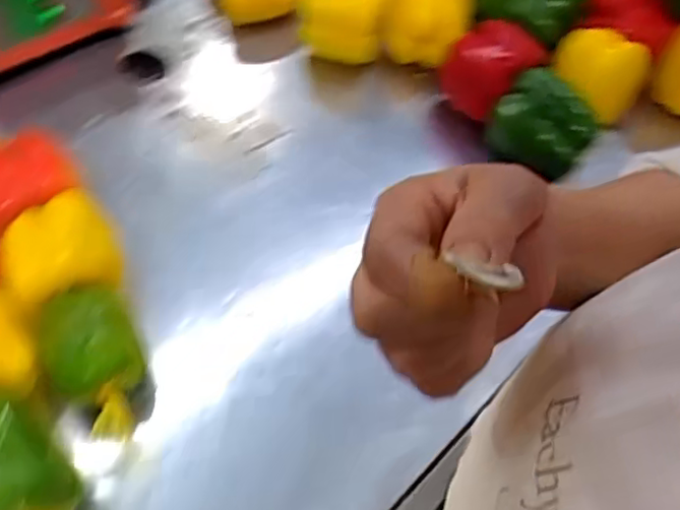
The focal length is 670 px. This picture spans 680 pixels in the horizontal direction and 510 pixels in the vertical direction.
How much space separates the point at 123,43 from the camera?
788 mm

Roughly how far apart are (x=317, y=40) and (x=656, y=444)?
64.3cm

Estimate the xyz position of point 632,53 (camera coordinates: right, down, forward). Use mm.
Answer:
(308, -212, 718)

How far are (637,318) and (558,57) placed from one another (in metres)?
0.51

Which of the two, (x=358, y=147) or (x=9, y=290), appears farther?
(x=358, y=147)

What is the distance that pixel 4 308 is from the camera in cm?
50.8

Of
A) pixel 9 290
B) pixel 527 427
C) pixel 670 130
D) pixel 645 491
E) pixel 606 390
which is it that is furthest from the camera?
pixel 670 130

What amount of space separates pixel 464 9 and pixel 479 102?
0.376 feet

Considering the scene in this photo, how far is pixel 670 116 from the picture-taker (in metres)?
0.78

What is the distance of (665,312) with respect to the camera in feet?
0.86

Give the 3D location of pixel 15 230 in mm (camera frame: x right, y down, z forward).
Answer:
(-266, -20, 546)

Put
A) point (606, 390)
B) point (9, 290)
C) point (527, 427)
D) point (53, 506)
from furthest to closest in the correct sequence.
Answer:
point (9, 290) > point (53, 506) > point (527, 427) > point (606, 390)

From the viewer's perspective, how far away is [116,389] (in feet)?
1.67

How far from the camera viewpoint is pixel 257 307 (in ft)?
2.34

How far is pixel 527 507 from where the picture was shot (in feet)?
0.87

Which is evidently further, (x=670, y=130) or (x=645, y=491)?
(x=670, y=130)

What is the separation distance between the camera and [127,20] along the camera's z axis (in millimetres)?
784

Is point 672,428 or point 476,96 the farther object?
point 476,96

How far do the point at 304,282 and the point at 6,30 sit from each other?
0.41 meters

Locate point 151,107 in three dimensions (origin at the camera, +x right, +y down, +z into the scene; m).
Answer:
(-0.204, -0.160, 0.724)

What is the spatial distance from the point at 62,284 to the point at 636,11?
0.69 meters

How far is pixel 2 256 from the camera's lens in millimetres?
535
